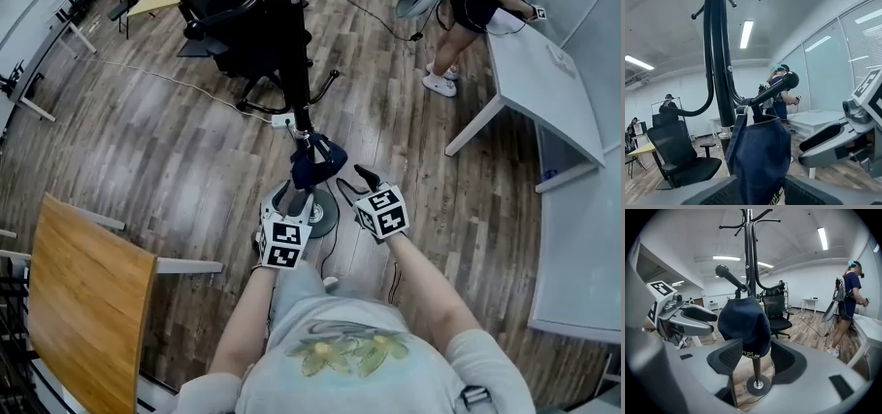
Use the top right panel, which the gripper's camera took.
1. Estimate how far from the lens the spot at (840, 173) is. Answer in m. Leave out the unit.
0.977
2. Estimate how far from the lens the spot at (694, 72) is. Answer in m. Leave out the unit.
4.095
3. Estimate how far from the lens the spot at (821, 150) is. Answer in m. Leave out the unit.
0.123
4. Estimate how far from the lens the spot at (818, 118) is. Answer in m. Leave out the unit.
1.234
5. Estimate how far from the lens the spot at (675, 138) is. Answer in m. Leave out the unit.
1.065
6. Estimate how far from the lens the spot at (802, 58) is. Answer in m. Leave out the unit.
2.344
